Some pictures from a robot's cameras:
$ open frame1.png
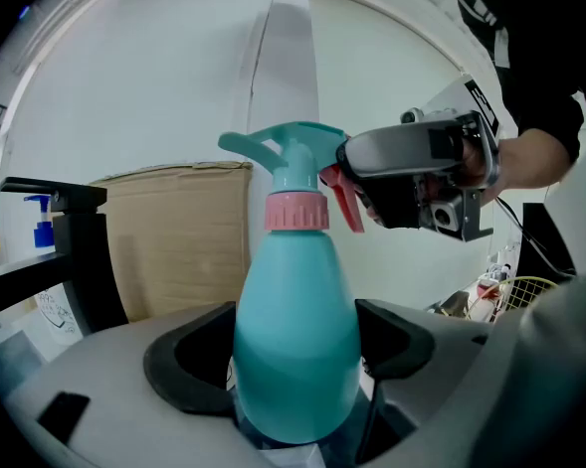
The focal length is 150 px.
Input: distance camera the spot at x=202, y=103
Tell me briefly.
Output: About 154 mm from the camera.
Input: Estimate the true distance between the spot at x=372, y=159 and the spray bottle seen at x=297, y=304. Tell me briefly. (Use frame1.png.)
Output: Estimated: 86 mm.
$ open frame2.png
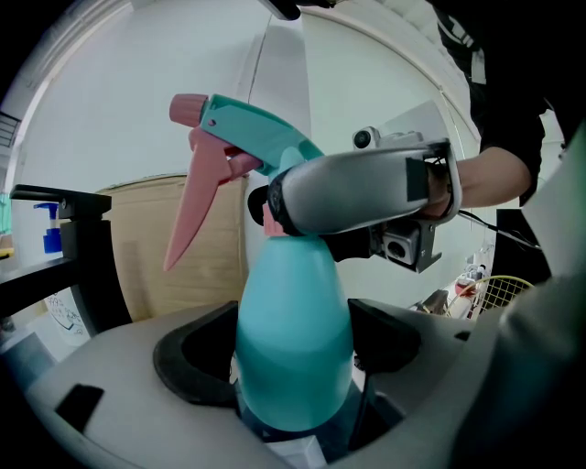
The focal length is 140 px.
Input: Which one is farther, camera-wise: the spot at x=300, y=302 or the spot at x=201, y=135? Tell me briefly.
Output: The farther one is the spot at x=201, y=135.
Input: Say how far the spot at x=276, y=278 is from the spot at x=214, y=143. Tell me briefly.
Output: That's roughly 103 mm.
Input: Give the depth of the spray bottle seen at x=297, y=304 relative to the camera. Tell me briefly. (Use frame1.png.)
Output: Close to 56 mm.
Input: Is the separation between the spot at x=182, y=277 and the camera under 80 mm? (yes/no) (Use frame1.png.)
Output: No.
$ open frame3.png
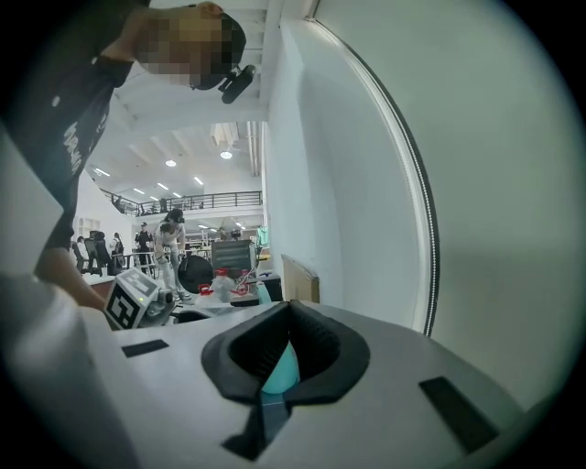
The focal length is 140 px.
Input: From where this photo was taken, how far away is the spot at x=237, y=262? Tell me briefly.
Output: Estimated at 1572 mm.
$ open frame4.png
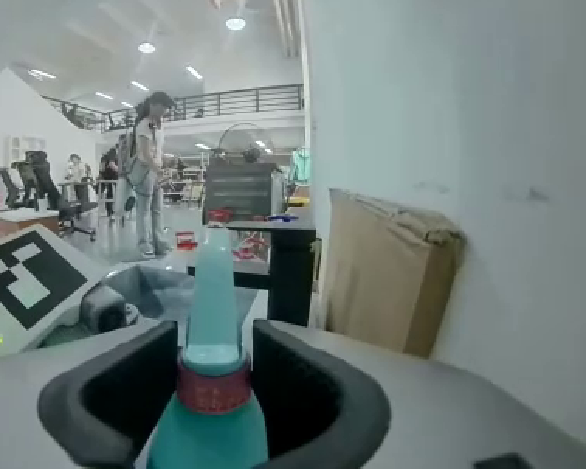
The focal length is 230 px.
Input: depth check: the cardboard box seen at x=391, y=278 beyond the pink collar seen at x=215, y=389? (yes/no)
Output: Yes.
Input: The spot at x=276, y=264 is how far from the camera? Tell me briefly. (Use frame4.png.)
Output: Somewhere near 270 mm.
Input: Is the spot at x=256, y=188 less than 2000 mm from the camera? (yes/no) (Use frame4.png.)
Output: Yes.
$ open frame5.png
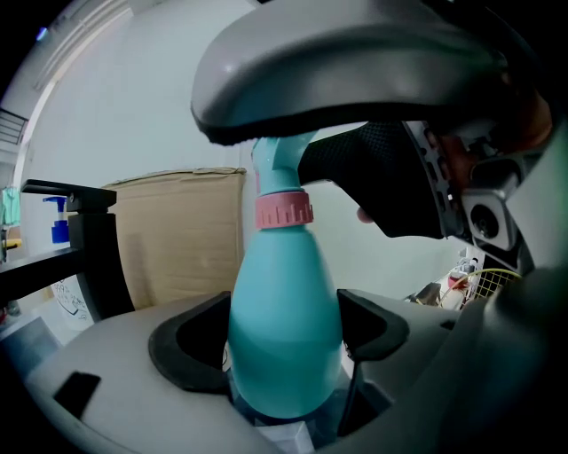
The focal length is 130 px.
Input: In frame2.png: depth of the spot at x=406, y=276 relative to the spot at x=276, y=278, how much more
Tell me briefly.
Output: Depth difference is 321 mm.
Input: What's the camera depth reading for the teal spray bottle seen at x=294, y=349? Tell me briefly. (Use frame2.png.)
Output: It's roughly 40 mm from the lens.
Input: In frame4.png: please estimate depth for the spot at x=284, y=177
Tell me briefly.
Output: About 1604 mm from the camera.
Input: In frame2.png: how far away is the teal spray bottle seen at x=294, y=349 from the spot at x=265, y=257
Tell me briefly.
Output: Close to 37 mm.
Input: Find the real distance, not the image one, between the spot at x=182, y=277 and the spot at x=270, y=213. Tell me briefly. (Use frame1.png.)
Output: The distance is about 175 mm.
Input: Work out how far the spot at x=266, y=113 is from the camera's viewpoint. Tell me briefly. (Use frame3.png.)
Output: The depth is 1413 mm.
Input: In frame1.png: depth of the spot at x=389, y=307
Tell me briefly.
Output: I'd estimate 61 mm.
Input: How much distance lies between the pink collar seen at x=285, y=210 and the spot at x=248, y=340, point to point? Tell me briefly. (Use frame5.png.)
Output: Approximately 68 mm.
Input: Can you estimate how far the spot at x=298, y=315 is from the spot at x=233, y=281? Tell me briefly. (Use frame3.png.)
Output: approx 1552 mm
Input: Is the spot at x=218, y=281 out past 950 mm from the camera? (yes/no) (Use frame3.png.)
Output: Yes.
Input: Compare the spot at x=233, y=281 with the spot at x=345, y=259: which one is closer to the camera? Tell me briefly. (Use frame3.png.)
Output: It looks like the spot at x=345, y=259 is nearer.
